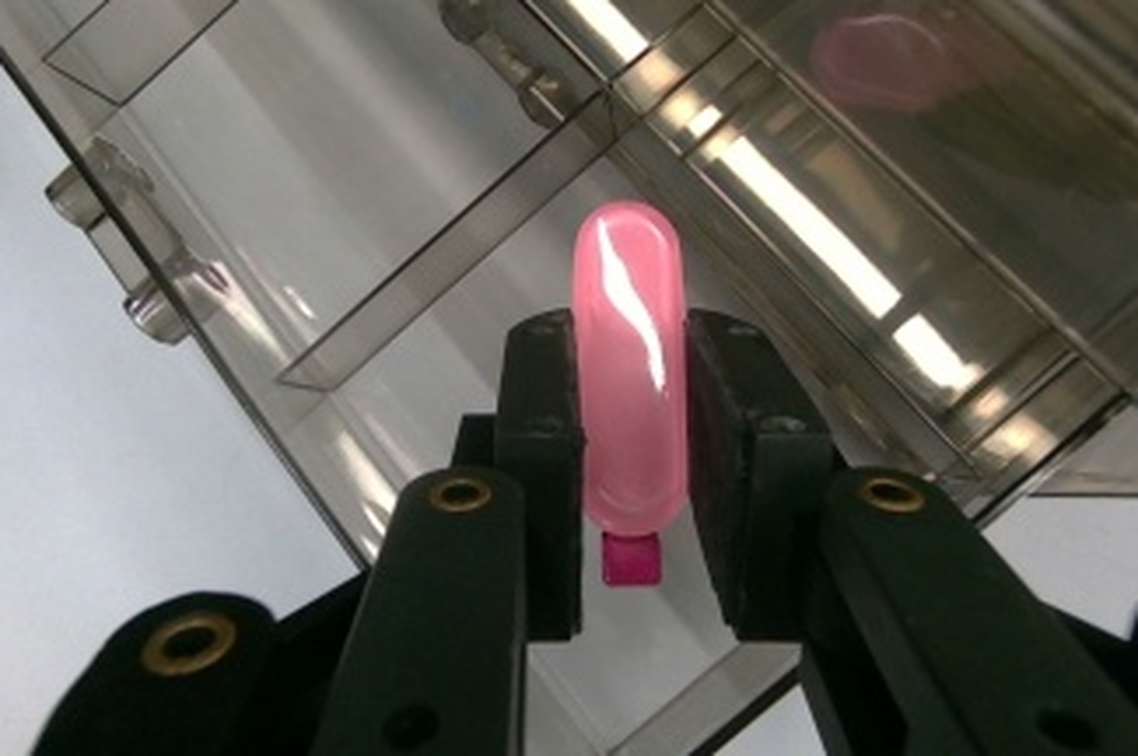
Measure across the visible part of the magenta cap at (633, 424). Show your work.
Physical span ≈ 4.5 cm
Edge pixels: (624, 201), (640, 585)
Apparent span = √((640 - 624)² + (585 - 201)²) = 384 px
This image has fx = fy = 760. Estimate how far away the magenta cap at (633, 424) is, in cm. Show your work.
Depth = focal length × physical span / apparent span = 760 × 4.5 / 384 = 8.9 cm
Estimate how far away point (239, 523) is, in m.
0.156
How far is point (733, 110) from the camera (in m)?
0.158
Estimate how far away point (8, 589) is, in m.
0.159
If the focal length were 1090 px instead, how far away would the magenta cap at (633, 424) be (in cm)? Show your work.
Depth = focal length × physical span / apparent span = 1090 × 4.5 / 384 = 12.8 cm
